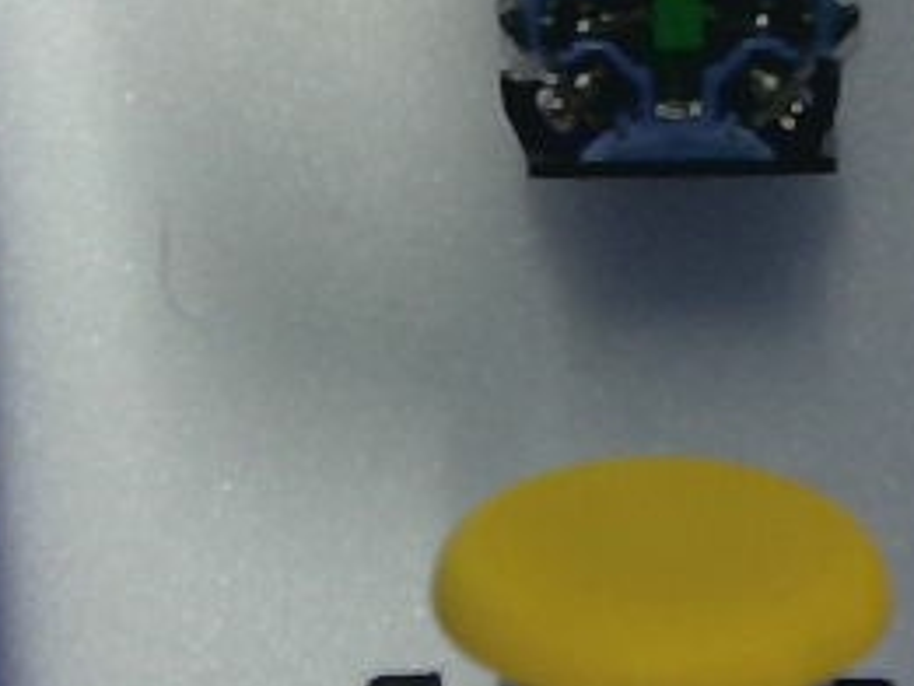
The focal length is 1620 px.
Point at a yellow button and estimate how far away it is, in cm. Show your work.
Location: (653, 582)
Edges: (435, 586), (891, 586)
Apparent size = 891 - 435 = 456 px
True size ~ 4.1 cm
Depth = focal length * true size / apparent size = 1620 * 4.1 / 456 = 14.6 cm
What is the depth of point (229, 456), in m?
0.20
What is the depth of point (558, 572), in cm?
14.8
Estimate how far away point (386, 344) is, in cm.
20.1
